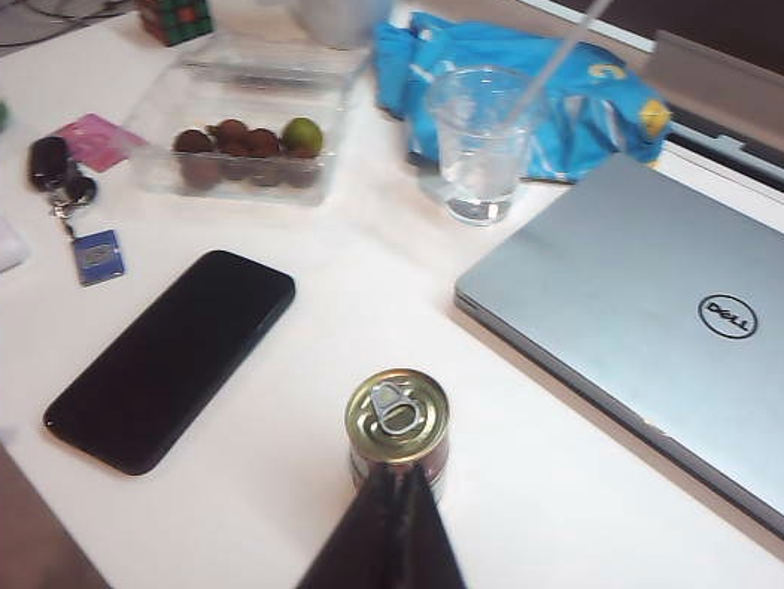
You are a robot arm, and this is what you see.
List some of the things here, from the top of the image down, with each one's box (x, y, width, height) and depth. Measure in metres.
blue plastic bag: [374, 12, 297, 170], 0.619 m
clear plastic fruit container: [118, 33, 252, 171], 0.691 m
clear plastic cup: [426, 66, 120, 159], 0.494 m
brown round fruit: [209, 119, 40, 32], 0.596 m
brown round fruit: [244, 128, 36, 30], 0.590 m
brown round fruit: [173, 130, 40, 24], 0.585 m
black key fob: [28, 136, 50, 55], 0.572 m
brown round fruit: [221, 142, 31, 38], 0.536 m
brown round fruit: [285, 151, 35, 37], 0.546 m
brown round fruit: [180, 157, 42, 34], 0.548 m
brown round fruit: [249, 158, 34, 28], 0.543 m
black key fob: [64, 174, 33, 32], 0.560 m
black smartphone: [43, 251, 252, 223], 0.416 m
small metal can: [344, 368, 105, 129], 0.351 m

